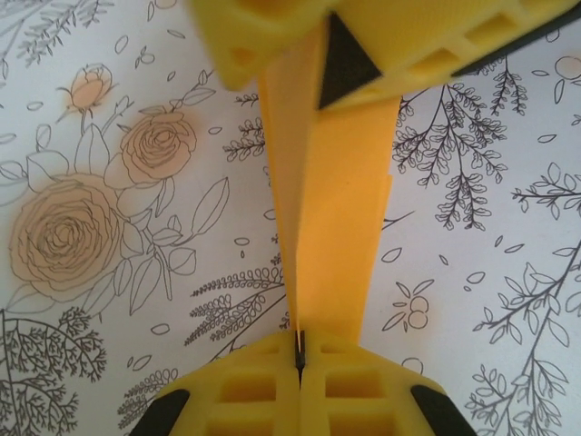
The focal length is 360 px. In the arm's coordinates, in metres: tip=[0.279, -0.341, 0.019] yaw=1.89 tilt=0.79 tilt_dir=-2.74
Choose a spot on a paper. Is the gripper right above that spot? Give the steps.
Paper: pixel (128, 59)
Going straight down, the gripper lands at: (301, 347)
Offset right in the image ≈ -0.064 m
Offset up in the image ≈ 0.103 m
Image right, in the arm's axes = (cos(yaw), sin(yaw)) = (cos(1.89), sin(1.89)) = (-0.314, 0.949)
Image up, in the arm's axes = (-sin(yaw), cos(yaw)) = (-0.949, -0.314)
Move = offset right × image right + offset up × image up = -0.064 × (-0.314, 0.949) + 0.103 × (-0.949, -0.314) = (-0.078, -0.093) m
Goal = tip + move = (0.279, -0.341) + (-0.078, -0.093) = (0.201, -0.434) m
Length of the move = √((-0.078)² + (-0.093)²) = 0.121 m
Lined up (within 0.02 m)? 0.121 ≥ 0.02, so no
